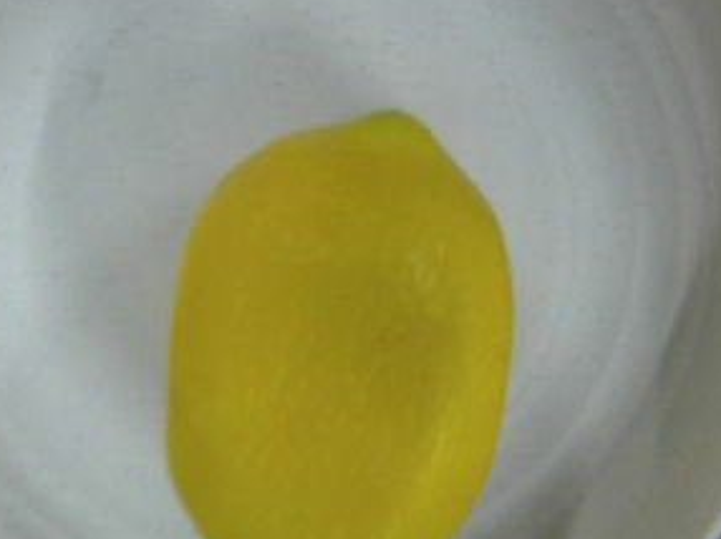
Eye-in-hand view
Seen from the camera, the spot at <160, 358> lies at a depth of 25 cm.
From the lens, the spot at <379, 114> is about 24 cm away.
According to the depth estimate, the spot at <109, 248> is 24 cm from the camera.
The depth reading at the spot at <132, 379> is 25 cm.
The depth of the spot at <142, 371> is 25 cm.
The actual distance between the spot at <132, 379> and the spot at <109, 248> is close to 3 cm.
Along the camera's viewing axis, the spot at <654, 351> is 25 cm out.
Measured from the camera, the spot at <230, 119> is 24 cm away.
